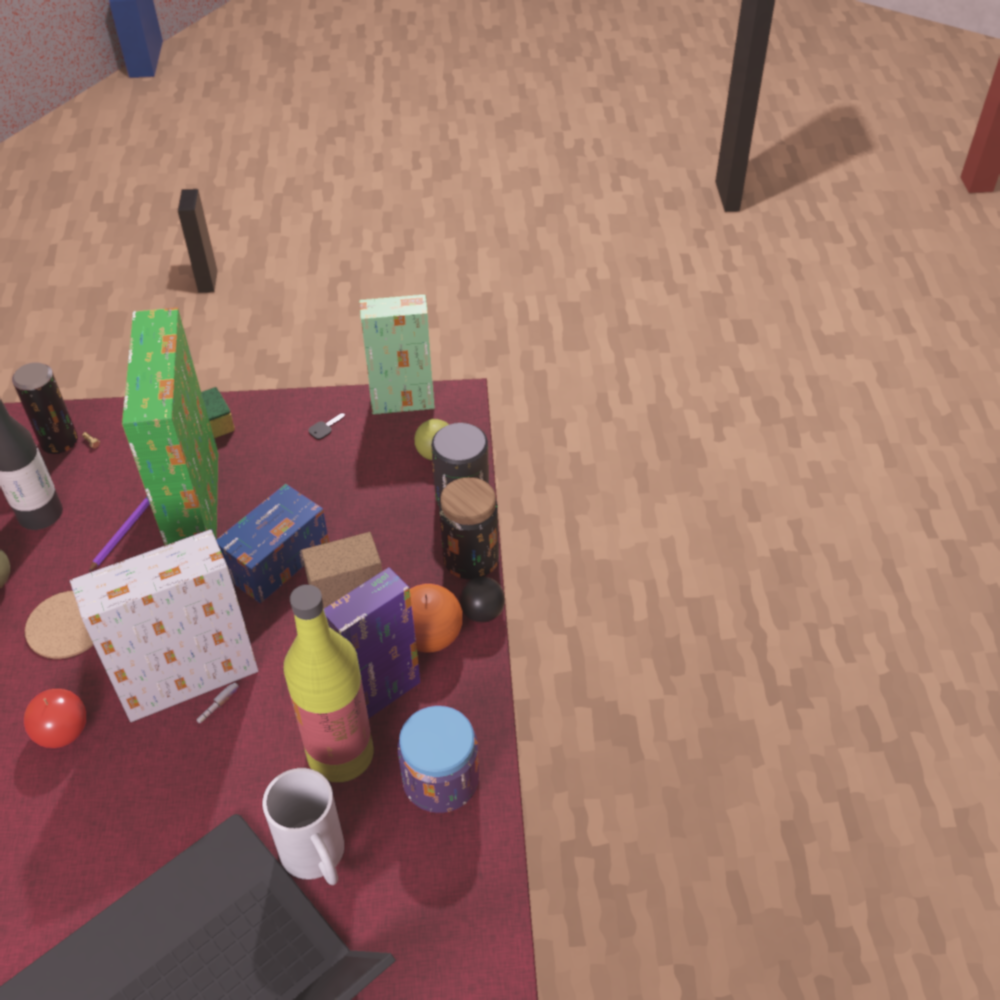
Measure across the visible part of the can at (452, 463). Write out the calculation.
Real size ≈ 7.1 cm
Edges: (433, 465), (488, 461)
Apparent size = √((488 − 433)² + (465 − 461)²) = 55 px
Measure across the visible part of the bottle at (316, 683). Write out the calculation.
Real size ≈ 7.3 cm
Edges: (289, 689), (360, 676)
Apparent size = √((360 − 289)² + (689 − 676)²) = 72 px
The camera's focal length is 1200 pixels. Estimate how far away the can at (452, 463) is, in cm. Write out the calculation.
Depth = focal length × real size / apparent size = 1200 × 7.1 / 55 = 154.9 cm
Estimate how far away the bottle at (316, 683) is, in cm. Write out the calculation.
Depth = focal length × real size / apparent size = 1200 × 7.3 / 72 = 121.7 cm
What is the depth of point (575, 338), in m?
3.161
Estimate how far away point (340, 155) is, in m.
3.731
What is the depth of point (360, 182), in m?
3.635
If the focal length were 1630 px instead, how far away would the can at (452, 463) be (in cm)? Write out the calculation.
Depth = focal length × real size / apparent size = 1630 × 7.1 / 55 = 210.4 cm
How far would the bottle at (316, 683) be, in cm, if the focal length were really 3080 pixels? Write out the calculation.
Depth = focal length × real size / apparent size = 3080 × 7.3 / 72 = 312.3 cm
